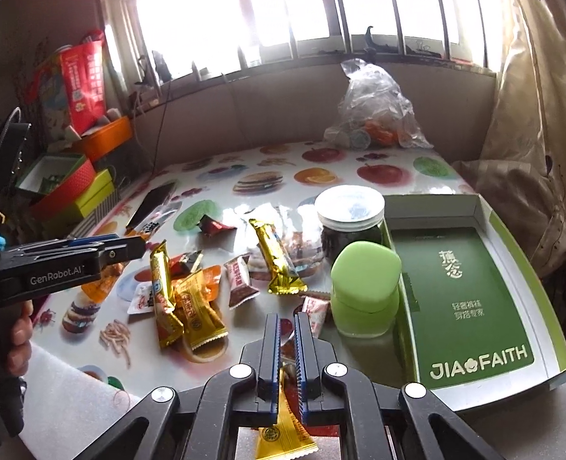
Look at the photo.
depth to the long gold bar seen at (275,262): 245 millimetres
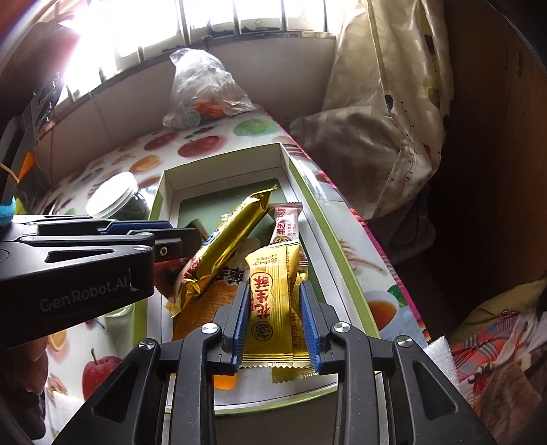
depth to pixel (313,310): 90 millimetres
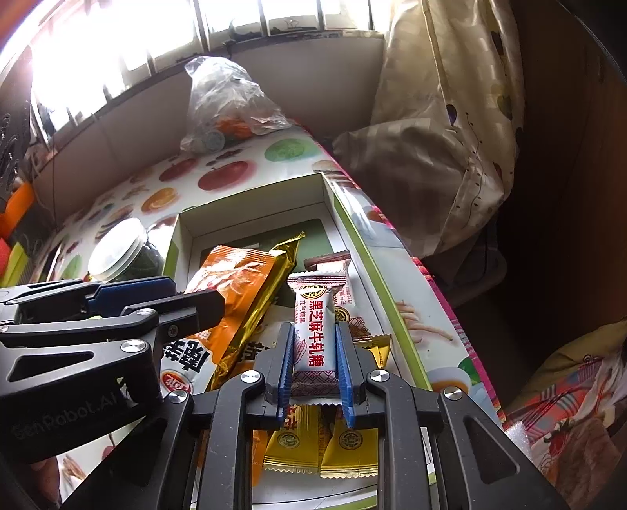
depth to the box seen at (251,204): 219 millimetres
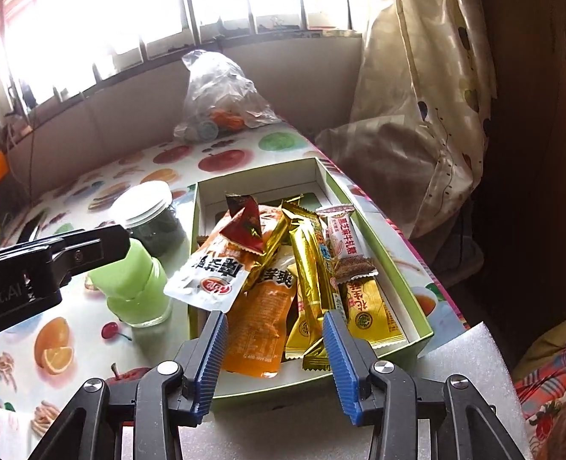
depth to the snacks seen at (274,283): 204 millimetres
